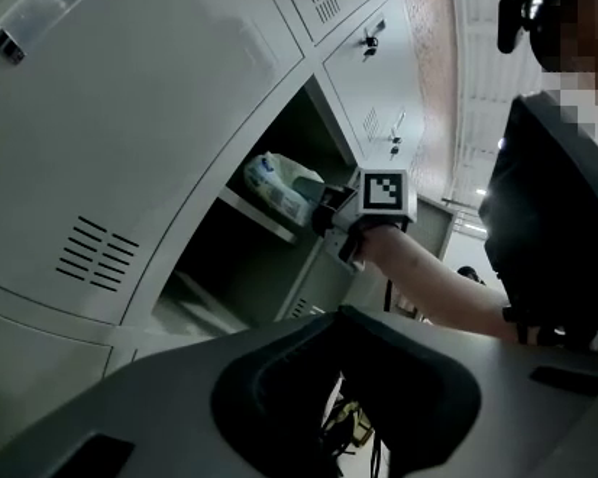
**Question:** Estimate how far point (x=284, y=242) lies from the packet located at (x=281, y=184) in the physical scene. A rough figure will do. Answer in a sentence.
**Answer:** The distance is about 0.18 meters.

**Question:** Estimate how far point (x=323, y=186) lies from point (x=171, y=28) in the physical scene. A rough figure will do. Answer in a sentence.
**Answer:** The distance is about 0.27 meters.

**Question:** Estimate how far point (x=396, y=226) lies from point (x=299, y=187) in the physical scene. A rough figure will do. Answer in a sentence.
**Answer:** The distance is about 0.17 meters.

